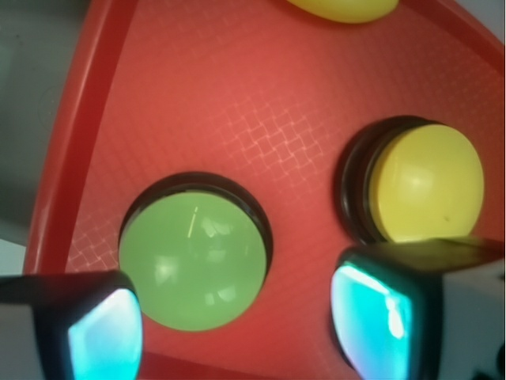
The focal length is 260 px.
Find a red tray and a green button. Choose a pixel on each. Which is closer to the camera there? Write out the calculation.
Red tray: pixel (251, 93), depth ≈ 15.0 cm
Green button: pixel (194, 257), depth ≈ 11.4 cm
Compare the depths: 11.4 < 15.0
Answer: green button
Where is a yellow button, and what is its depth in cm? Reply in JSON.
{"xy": [425, 185], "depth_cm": 12.5}
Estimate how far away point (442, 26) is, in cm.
15.9
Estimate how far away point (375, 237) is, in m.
0.138
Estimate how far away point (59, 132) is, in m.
0.131
